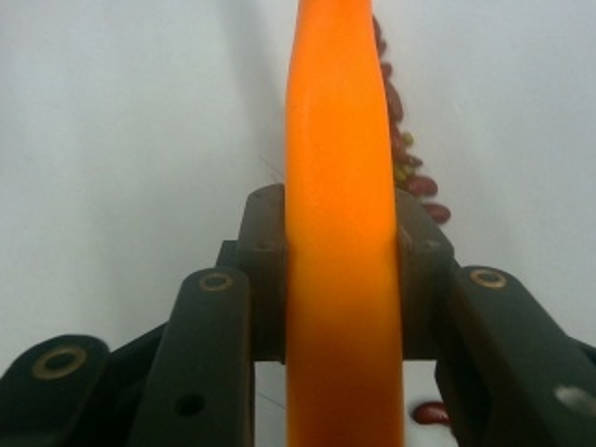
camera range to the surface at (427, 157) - 15.9cm
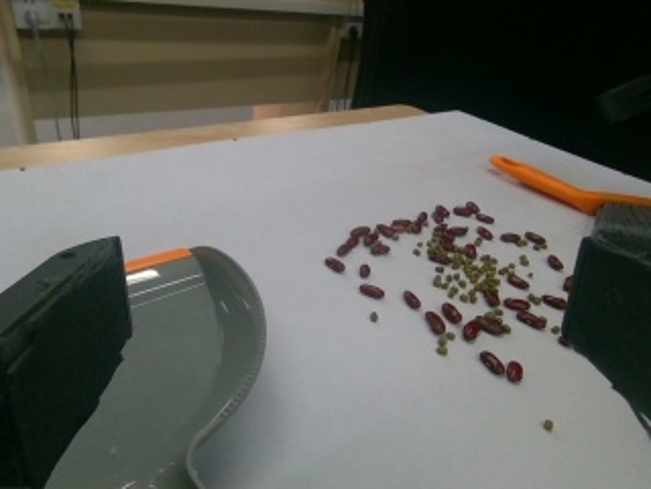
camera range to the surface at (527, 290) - 30.9cm
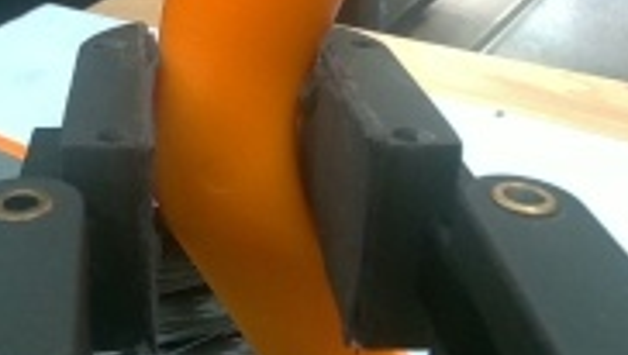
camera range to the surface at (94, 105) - 8.0cm
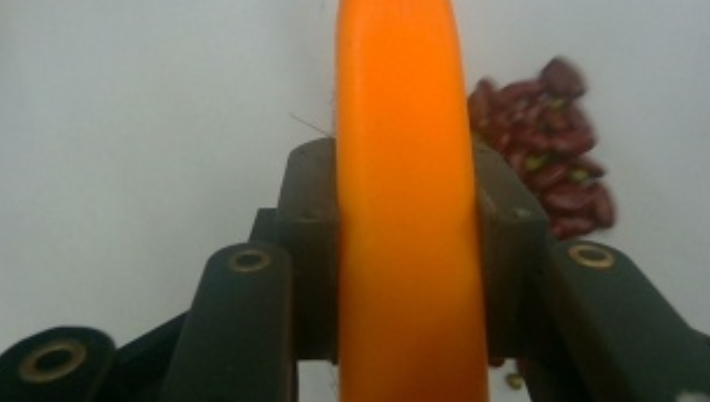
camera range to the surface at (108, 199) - 20.7cm
